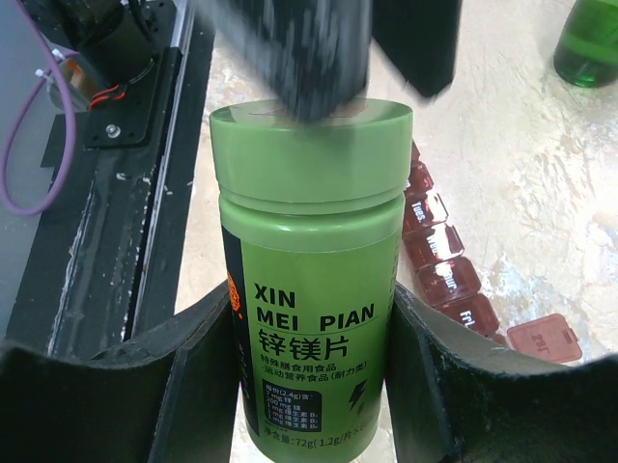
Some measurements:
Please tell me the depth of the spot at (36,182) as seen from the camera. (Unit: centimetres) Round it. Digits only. 38
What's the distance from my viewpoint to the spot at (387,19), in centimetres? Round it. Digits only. 12
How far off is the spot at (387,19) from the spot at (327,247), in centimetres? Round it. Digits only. 9
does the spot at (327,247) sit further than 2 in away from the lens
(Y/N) Y
